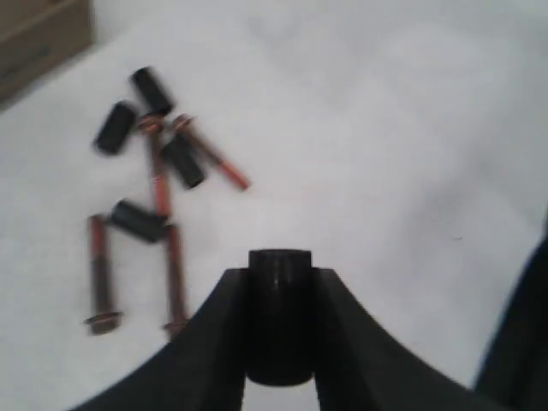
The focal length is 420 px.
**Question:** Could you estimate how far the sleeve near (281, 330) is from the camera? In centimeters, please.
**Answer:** 10

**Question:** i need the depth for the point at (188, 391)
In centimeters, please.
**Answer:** 6

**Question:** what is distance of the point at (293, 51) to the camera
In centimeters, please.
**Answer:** 37

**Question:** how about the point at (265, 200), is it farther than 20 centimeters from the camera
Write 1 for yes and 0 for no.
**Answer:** 1

